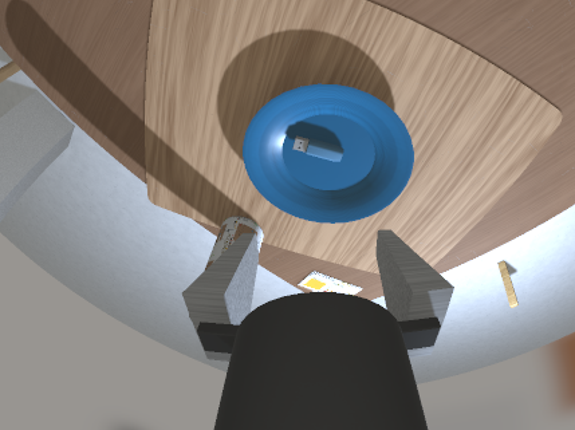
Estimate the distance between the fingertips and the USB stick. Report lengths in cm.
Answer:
11.9 cm
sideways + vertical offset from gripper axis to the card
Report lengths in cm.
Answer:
right by 2.0 cm, then down by 21.4 cm
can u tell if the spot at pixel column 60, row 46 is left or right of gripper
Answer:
left
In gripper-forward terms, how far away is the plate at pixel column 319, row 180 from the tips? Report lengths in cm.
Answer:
14.0 cm
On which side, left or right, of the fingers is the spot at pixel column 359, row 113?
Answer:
right
